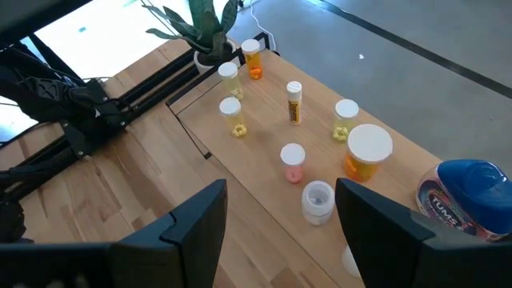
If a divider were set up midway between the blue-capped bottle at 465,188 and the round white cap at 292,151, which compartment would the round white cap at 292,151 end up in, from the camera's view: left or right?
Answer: left
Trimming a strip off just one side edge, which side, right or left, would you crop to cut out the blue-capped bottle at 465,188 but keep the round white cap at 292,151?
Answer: right
